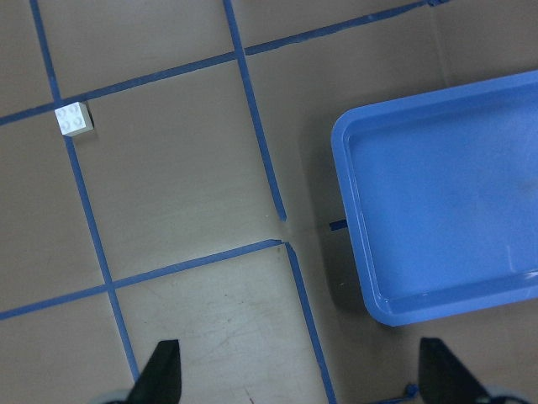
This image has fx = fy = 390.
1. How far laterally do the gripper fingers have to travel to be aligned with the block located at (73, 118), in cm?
The horizontal offset in the image from the tool tip to the block located at (73, 118) is 26.0 cm left.
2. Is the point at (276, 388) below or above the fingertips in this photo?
In the photo, the point at (276, 388) is below the fingertips.
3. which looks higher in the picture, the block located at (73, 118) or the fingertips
In the picture, the block located at (73, 118) appears higher than the fingertips.
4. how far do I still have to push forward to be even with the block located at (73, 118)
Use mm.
Looking down the gripper's axis, the fingertips are behind the block located at (73, 118) by 337 mm.
